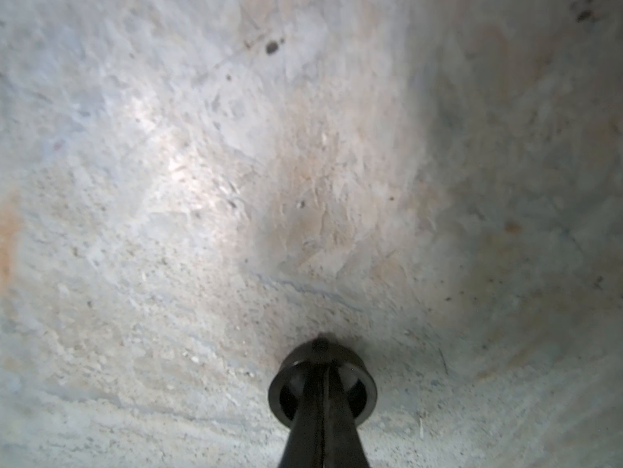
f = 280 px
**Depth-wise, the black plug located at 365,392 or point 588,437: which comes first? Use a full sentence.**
Checking the black plug located at 365,392 against point 588,437, the one with less depth is the black plug located at 365,392.

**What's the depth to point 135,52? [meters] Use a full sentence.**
The distance from the camera to point 135,52 is 0.065 m.

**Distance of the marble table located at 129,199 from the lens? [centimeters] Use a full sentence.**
The distance between the lens and the marble table located at 129,199 is 7.7 cm.

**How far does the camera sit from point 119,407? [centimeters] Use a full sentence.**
Point 119,407 is at a depth of 10.5 cm.

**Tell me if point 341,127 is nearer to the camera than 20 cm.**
Yes.

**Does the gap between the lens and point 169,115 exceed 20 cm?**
No.

